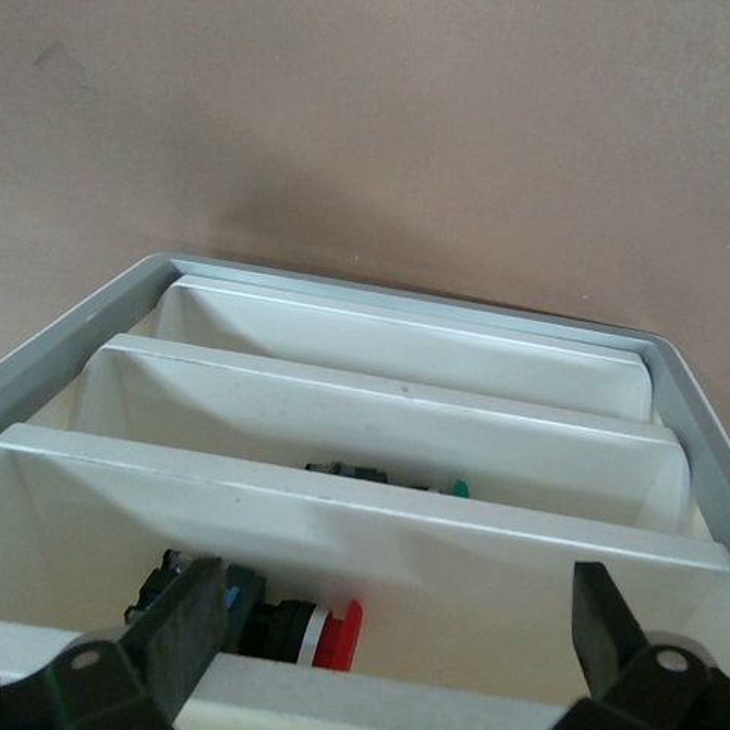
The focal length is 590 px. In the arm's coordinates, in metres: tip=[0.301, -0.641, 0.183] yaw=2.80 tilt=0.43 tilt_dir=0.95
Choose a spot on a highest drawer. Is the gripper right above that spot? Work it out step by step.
Highest drawer: pixel (432, 707)
Spot straight below the gripper: (399, 594)
Offset right in the image ≈ 0.012 m
Offset up in the image ≈ -0.004 m
Image right, in the arm's axes = (cos(yaw), sin(yaw)) = (cos(2.80), sin(2.80)) = (-0.942, 0.335)
Image up, in the arm's axes = (-sin(yaw), cos(yaw)) = (-0.335, -0.942)
Move = offset right * image right + offset up * image up = 0.012 * (-0.942, 0.335) + (-0.004) * (-0.335, -0.942) = (-0.010, 0.008) m
New position = tip + move = (0.301, -0.641) + (-0.010, 0.008) = (0.291, -0.633) m
Length of the move = sqrt((-0.010)^2 + 0.008^2) = 0.013 m
Lined up (within 0.02 m)? 0.013 < 0.02, so yes
